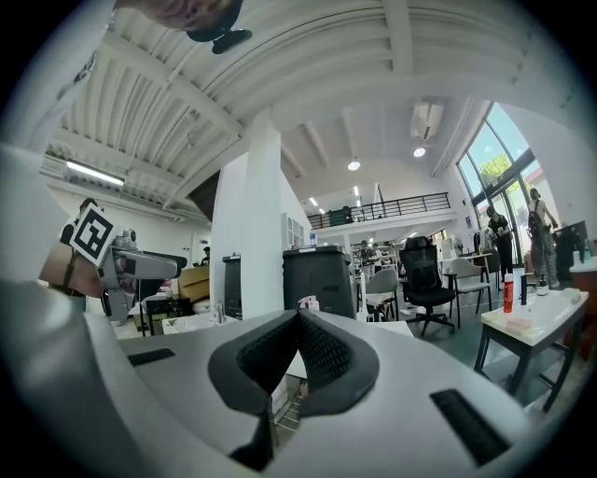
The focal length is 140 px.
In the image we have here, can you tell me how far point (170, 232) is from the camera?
2.894 meters

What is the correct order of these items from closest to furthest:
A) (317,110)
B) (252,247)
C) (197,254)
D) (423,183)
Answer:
(252,247)
(317,110)
(197,254)
(423,183)

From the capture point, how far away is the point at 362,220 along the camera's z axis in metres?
5.707

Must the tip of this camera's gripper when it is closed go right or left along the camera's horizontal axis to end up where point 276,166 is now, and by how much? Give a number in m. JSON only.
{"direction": "left", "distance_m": 0.207}

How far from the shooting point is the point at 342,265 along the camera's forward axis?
1.022 meters

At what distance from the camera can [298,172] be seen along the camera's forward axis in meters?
5.831

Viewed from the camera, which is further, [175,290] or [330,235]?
[330,235]

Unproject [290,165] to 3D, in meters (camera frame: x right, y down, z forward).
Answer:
(-0.376, -3.109, 5.472)

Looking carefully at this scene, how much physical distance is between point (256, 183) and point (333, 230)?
4985mm

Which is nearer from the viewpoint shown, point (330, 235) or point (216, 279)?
point (216, 279)

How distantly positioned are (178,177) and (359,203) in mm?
6425

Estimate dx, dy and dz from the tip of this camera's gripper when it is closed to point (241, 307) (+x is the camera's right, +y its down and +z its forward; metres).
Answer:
(-0.560, 0.603, 1.128)

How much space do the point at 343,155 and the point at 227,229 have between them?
5556mm

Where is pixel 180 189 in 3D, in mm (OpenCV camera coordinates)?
(-2174, -916, 2039)

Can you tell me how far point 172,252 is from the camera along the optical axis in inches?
113.22

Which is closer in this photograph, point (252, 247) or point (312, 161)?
point (252, 247)

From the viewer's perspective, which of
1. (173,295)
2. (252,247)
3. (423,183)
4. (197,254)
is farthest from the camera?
(423,183)

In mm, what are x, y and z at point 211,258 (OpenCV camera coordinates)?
(-1035, 212, 1487)

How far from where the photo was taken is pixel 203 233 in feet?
11.728

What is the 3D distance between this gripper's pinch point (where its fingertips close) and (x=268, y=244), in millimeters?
903

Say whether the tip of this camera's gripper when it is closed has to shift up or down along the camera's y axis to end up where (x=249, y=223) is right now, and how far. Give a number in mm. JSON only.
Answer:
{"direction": "up", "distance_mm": 173}

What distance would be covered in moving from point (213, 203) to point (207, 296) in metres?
1.624

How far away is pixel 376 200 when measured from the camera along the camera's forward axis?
5739 millimetres

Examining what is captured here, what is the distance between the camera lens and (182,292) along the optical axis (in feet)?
4.505

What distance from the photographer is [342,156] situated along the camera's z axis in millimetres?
5217

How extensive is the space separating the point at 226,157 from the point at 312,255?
5.513 ft

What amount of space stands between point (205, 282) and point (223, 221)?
0.928 meters
